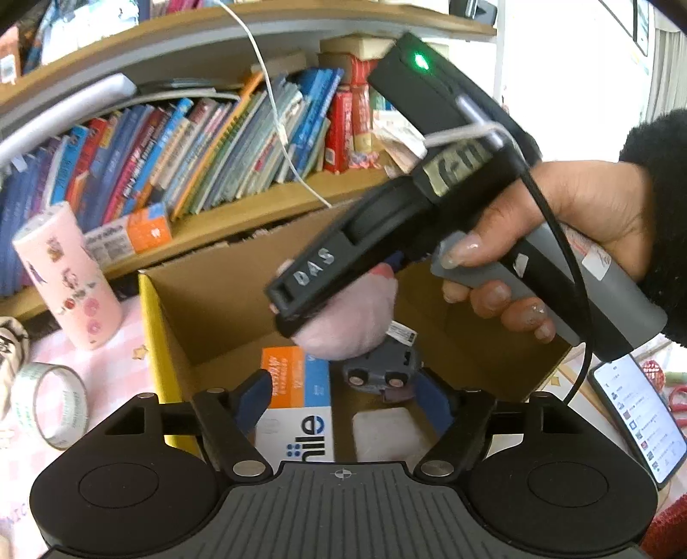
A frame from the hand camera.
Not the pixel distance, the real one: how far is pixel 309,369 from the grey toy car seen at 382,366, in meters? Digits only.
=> 0.054
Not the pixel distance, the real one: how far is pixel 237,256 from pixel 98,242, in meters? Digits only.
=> 0.257
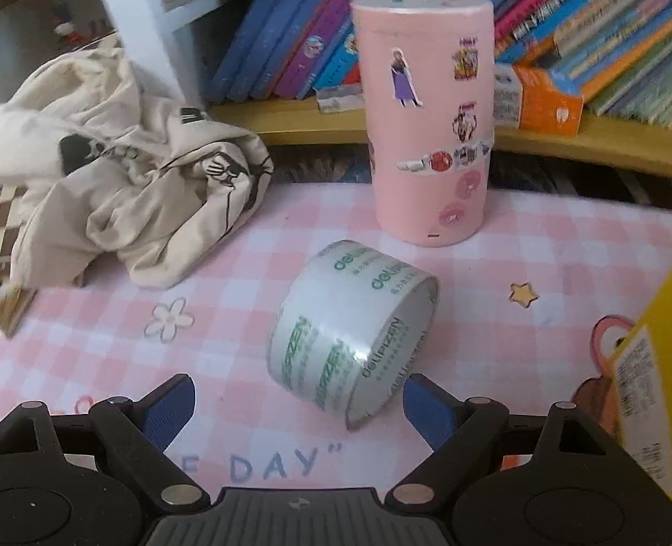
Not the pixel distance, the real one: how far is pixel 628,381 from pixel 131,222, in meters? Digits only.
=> 0.349
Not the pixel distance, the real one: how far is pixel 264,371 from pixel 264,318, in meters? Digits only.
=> 0.039
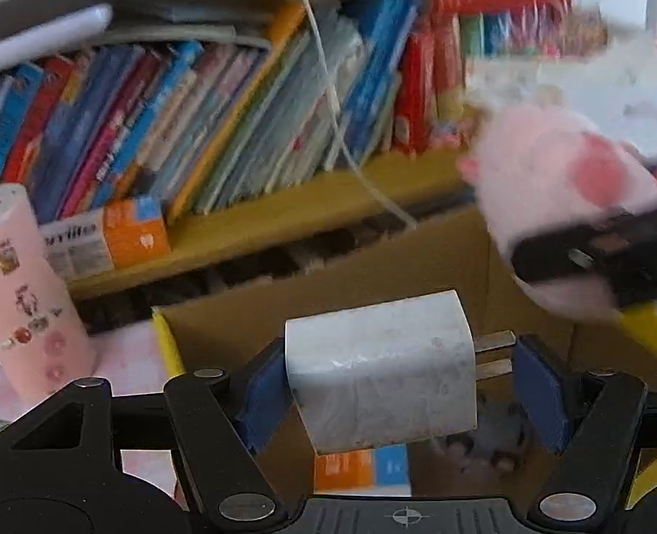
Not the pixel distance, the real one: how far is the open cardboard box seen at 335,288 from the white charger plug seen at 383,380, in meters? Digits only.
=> 0.212
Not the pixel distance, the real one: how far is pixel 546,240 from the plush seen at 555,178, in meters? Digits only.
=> 0.025
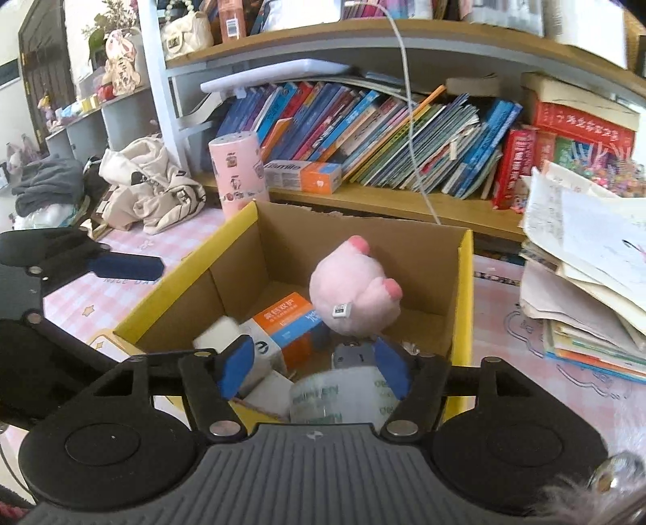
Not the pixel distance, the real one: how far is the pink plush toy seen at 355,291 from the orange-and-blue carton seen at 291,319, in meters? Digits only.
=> 0.080
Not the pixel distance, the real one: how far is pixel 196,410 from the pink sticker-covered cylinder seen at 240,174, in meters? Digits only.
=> 0.432
